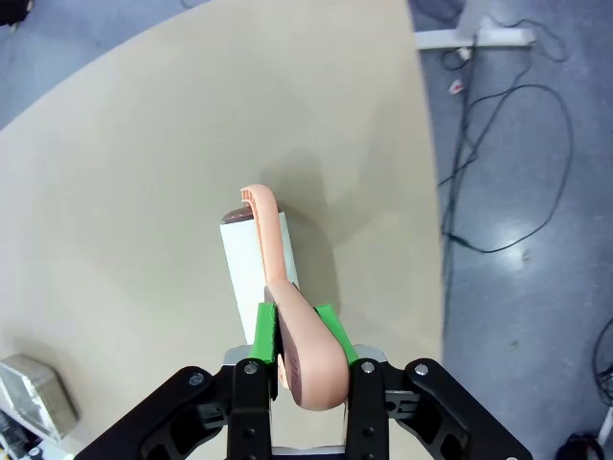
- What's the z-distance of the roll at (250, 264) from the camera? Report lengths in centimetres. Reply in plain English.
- Somewhere near 20.5 centimeters.
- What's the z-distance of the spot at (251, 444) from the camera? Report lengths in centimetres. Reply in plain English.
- Somewhere near 7.7 centimeters.
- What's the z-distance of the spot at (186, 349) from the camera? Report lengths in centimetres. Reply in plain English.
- Somewhere near 31.5 centimeters.
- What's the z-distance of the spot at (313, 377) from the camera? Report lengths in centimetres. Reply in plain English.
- Somewhere near 10.8 centimeters.
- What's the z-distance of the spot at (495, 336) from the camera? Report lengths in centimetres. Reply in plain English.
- Somewhere near 109.6 centimeters.
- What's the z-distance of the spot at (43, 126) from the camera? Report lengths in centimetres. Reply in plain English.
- Somewhere near 32.1 centimeters.
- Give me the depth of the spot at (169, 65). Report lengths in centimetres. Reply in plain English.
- Depth: 26.1 centimeters.
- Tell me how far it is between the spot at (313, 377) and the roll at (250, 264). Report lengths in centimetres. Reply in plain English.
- Close to 10.8 centimeters.
